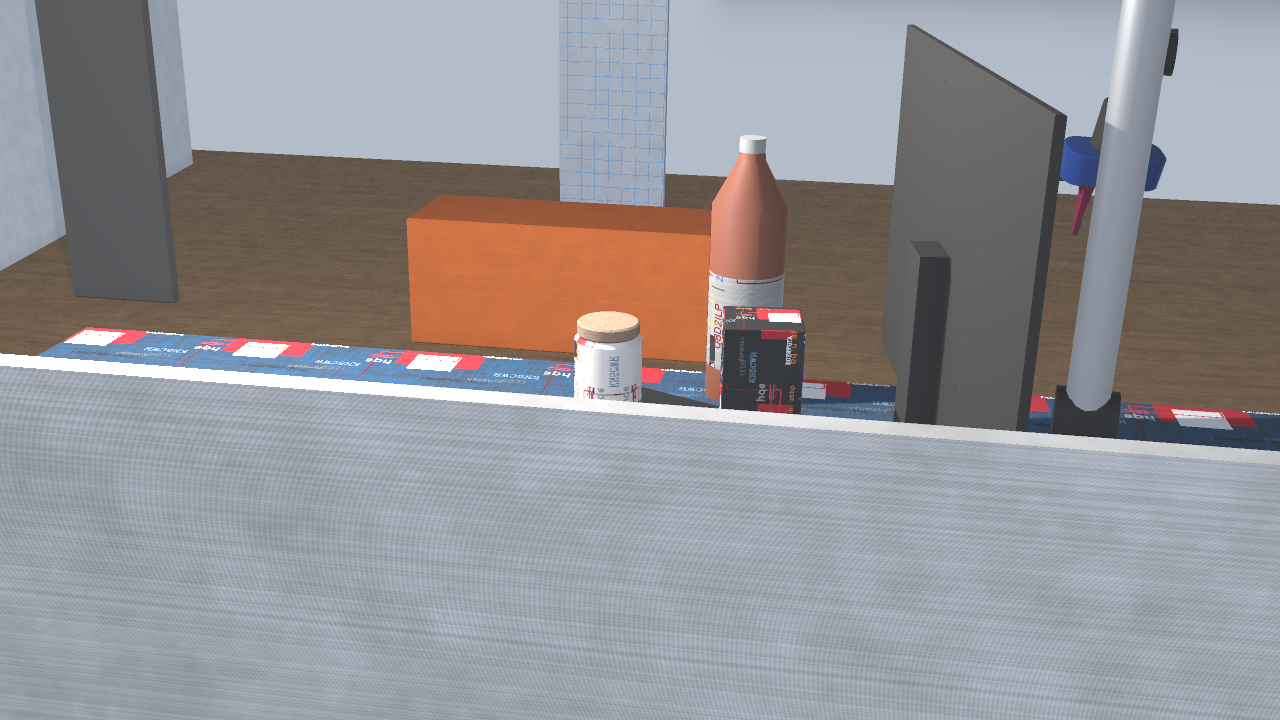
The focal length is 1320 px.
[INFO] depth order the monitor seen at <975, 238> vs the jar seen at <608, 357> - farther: the jar
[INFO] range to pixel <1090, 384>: 1.26 m
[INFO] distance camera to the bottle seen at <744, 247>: 1.50 m
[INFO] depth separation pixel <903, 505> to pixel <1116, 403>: 0.50 m
